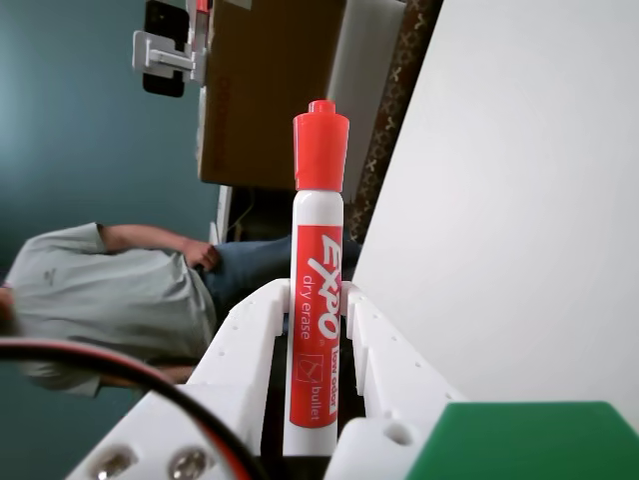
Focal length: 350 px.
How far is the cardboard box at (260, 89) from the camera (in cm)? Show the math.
Actual span ≈ 26.6 cm
Endpoints: (206, 83), (324, 97)
Apparent span = √((324 − 206)² + (97 − 83)²) = 119 px
Depth = focal length × actual span / apparent span = 350 × 26.6 / 119 = 78.2 cm
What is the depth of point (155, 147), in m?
3.367
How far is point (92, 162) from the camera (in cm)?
324.6
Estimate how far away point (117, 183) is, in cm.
342.1
